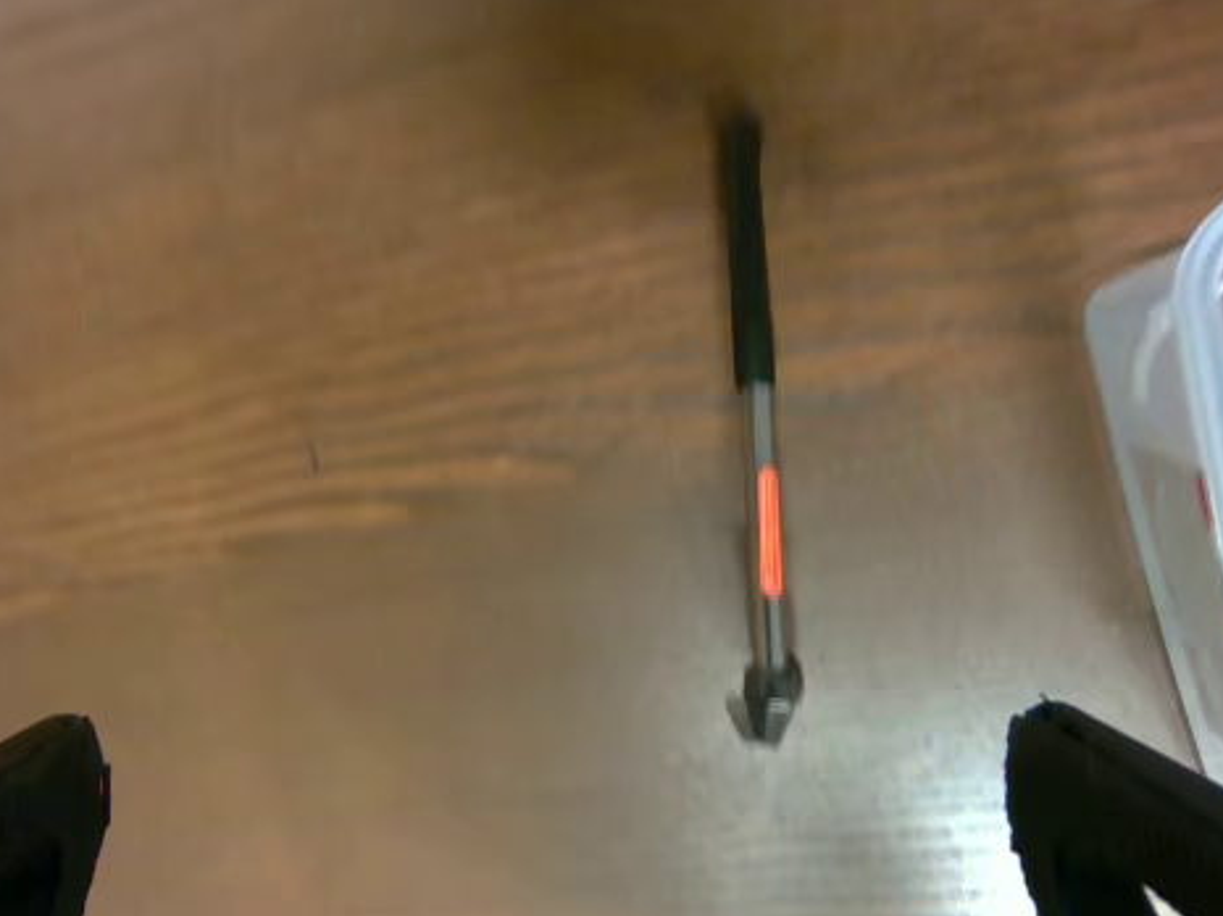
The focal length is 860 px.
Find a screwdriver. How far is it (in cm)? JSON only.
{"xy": [771, 688], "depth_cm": 27.6}
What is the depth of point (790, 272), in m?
0.27
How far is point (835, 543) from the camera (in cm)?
26.8
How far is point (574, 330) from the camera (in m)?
0.28
